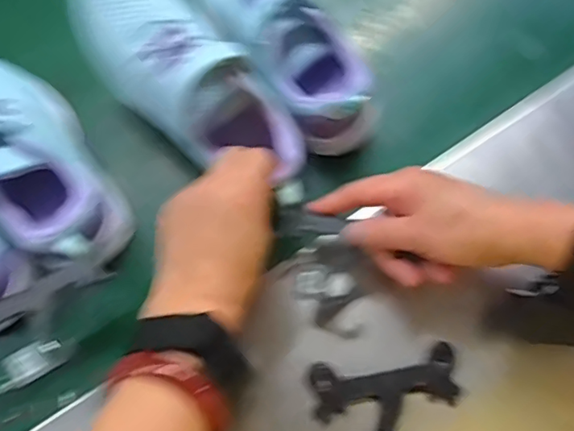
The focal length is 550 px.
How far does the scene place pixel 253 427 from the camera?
1.543 feet

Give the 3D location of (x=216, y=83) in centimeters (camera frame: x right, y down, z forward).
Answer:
(-4.9, -9.3, 37.7)

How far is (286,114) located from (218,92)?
2.41 inches

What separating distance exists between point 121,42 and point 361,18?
0.756 feet

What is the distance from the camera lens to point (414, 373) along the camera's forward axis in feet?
1.291

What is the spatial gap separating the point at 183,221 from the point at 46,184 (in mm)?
138

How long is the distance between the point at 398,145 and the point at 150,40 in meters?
0.235

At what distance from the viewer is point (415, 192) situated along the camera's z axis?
14.04 inches

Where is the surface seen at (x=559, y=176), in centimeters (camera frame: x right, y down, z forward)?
(21.9, -3.3, 44.0)

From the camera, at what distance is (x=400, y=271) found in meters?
0.372

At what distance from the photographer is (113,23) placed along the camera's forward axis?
384mm

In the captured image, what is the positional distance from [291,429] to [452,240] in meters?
0.229

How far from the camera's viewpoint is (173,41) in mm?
377

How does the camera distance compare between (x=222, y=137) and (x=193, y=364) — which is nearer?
(x=193, y=364)

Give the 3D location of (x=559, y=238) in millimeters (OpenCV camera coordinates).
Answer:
(163, 12, 330)

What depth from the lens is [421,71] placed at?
501mm

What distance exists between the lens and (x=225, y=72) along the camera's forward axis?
1.227 ft

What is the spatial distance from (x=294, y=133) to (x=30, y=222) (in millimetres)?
210

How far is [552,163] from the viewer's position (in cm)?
43.9
